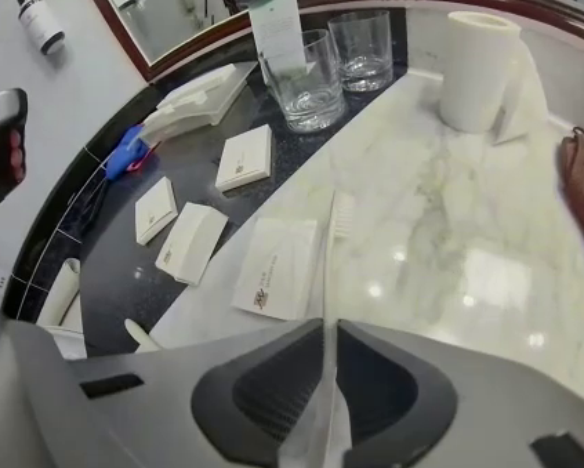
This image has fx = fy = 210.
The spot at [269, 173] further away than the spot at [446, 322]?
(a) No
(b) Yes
b

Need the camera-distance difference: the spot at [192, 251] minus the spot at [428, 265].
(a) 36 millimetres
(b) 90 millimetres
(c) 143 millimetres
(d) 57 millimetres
d

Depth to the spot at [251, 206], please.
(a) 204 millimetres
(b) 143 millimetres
a

